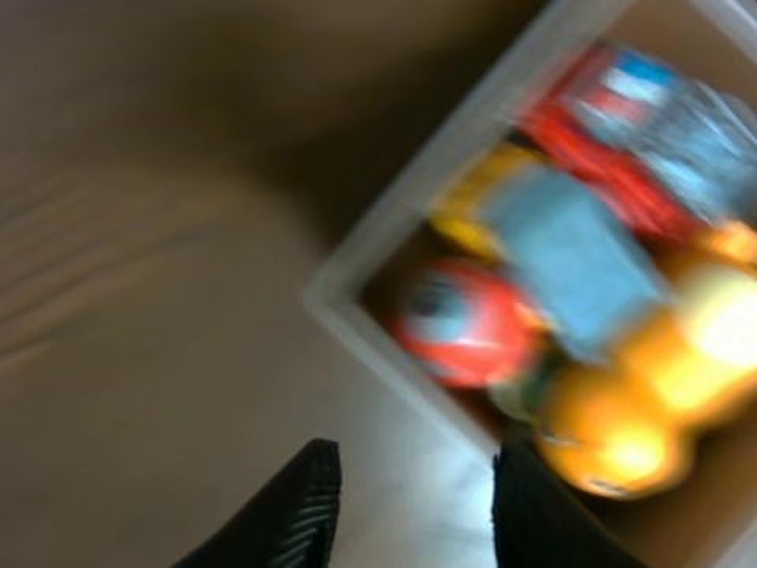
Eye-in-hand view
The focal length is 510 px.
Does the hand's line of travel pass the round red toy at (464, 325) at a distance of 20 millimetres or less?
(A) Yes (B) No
(B)
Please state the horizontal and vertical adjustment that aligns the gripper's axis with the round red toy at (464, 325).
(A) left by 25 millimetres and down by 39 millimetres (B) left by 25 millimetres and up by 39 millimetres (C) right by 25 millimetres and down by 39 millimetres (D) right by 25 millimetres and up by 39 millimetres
(C)
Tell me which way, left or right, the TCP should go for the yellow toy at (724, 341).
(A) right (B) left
(A)
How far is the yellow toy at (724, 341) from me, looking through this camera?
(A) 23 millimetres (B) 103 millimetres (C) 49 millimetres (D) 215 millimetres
(D)
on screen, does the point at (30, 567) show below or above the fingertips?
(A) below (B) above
(A)
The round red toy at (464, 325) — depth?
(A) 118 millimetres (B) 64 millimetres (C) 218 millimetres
(C)
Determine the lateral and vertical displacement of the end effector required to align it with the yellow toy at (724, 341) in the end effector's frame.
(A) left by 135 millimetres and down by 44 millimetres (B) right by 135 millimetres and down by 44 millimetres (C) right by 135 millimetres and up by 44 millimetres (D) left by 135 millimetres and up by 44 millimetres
(B)
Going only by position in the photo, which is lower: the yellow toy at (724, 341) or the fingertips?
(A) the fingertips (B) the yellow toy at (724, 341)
(A)
